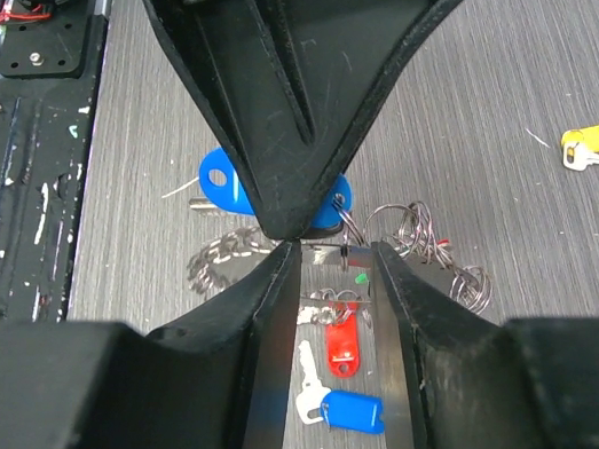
Q1. remaining end effector advance to the loose yellow-tagged key @ (588, 143)?
Options: 353 millimeters | 193 millimeters
A1. 193 millimeters

Q2. gripper has to go right for the loose yellow-tagged key @ (588, 143)?
Options: Yes | No
A2. Yes

